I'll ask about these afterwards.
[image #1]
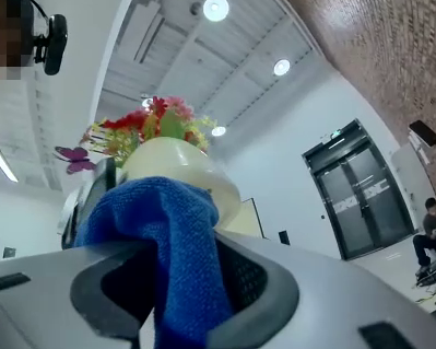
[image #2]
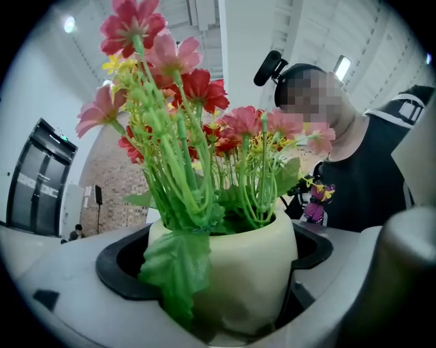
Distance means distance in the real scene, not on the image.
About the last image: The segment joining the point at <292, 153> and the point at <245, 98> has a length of 140 cm.
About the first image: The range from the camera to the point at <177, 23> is 298 cm.
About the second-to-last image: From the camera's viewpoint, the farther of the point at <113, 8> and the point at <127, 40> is the point at <127, 40>.
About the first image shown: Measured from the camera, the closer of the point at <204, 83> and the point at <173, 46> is the point at <173, 46>.
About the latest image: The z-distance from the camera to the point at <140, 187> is 165 cm.
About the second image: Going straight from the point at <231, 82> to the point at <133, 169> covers 235 cm.
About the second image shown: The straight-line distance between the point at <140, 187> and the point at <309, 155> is 347 cm.
